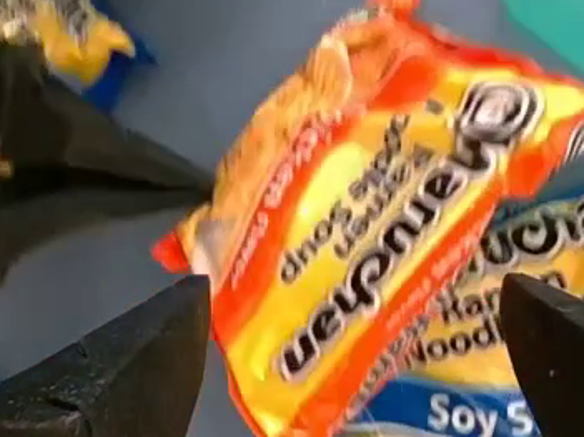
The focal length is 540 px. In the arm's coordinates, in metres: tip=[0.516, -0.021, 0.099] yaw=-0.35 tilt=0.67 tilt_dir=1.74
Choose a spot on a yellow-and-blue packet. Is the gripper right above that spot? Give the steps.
Yellow-and-blue packet: pixel (468, 351)
Spot straight below the gripper: (403, 309)
Error right in the image ≈ 0.010 m
Error up in the image ≈ -0.011 m
Image right, in the arm's axes = (cos(yaw), sin(yaw)) = (cos(-0.35), sin(-0.35)) = (0.939, -0.343)
Image up, in the arm's axes = (-sin(yaw), cos(yaw)) = (0.343, 0.939)
Move = error right × image right + error up × image up = 0.010 × (0.939, -0.343) + (-0.011) × (0.343, 0.939) = (0.006, -0.014) m
New position = tip + move = (0.516, -0.021) + (0.006, -0.014) = (0.522, -0.035) m
Distance to move = √(0.006² + (-0.014)²) = 0.015 m
Lined up (within 0.02 m)? 0.015 < 0.02, so yes
